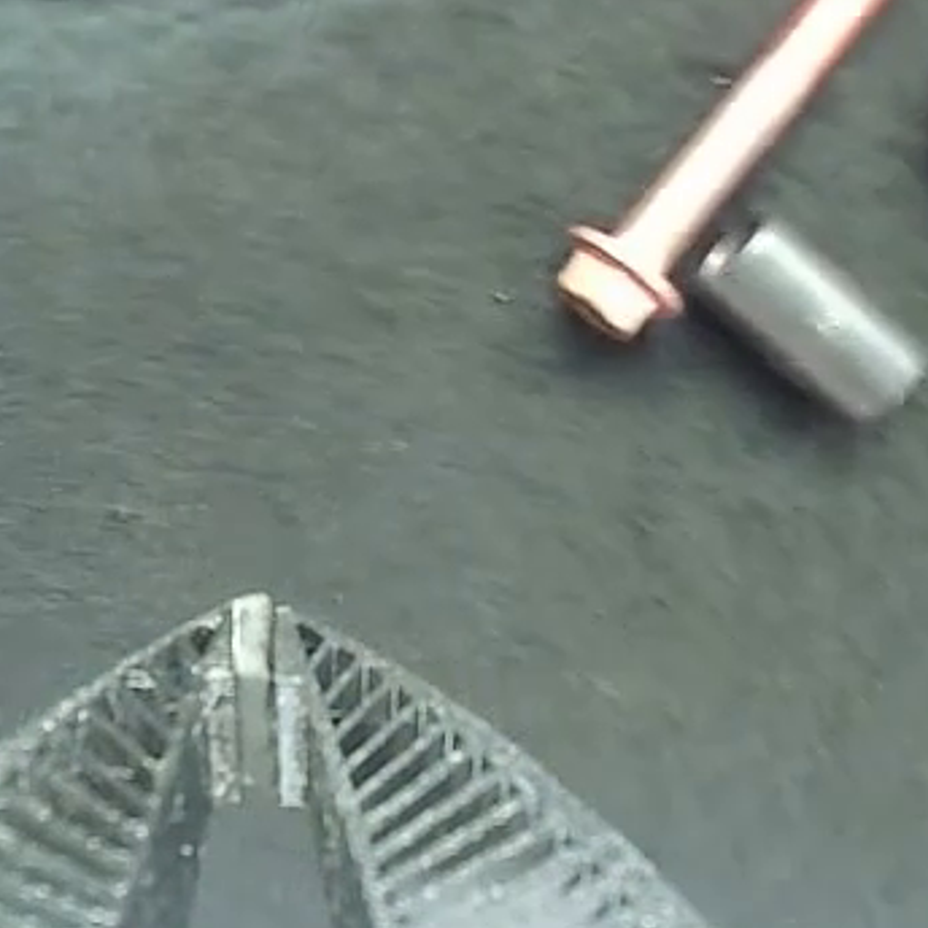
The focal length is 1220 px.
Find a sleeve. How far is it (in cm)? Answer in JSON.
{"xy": [813, 316], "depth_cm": 18.9}
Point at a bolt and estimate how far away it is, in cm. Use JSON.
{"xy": [751, 111], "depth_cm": 18.2}
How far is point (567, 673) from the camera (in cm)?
19.7
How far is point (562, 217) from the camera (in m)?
0.186
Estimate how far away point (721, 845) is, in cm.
20.3
